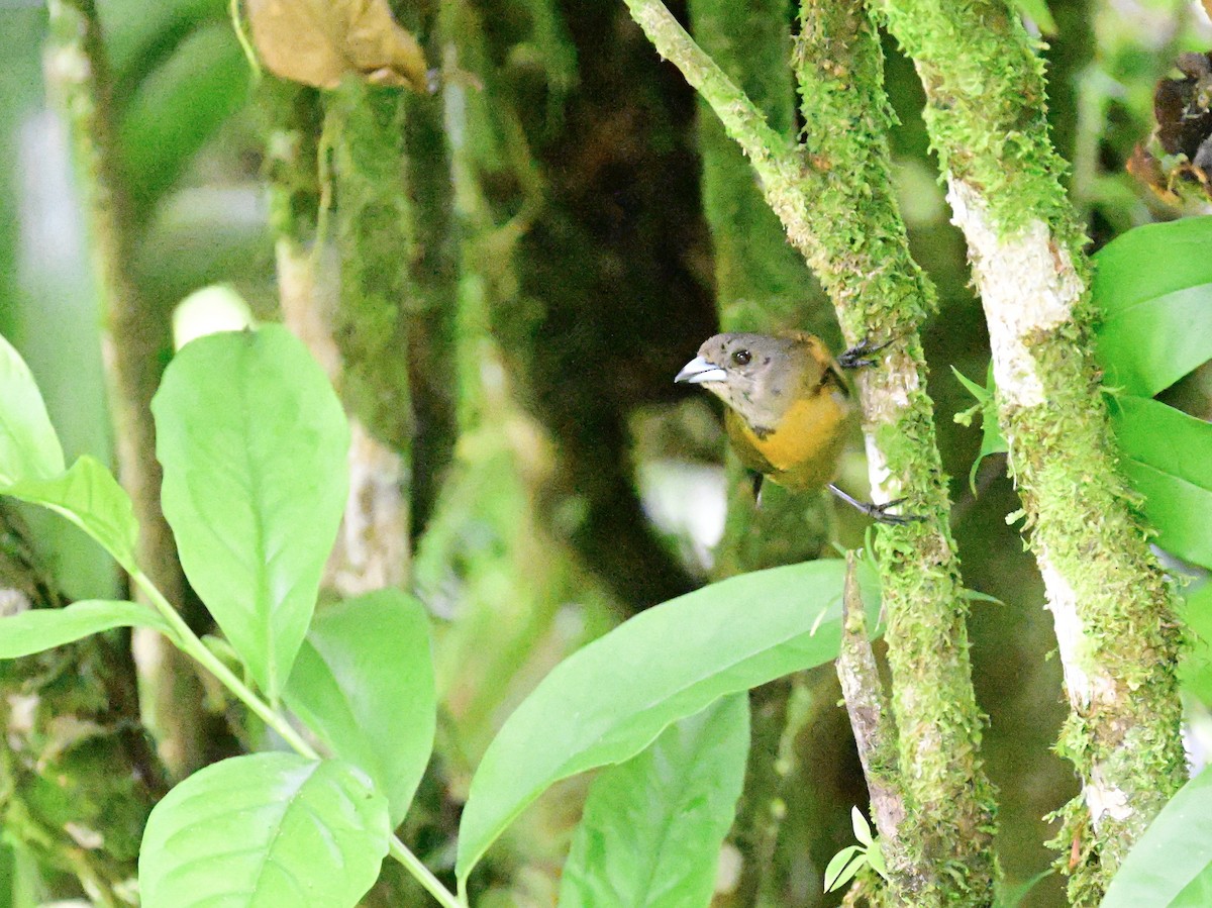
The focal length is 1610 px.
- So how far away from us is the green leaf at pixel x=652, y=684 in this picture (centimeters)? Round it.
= 54
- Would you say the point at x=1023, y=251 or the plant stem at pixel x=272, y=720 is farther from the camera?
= plant stem at pixel x=272, y=720
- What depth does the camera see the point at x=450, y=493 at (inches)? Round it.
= 26
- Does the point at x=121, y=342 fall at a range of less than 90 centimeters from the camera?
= Yes
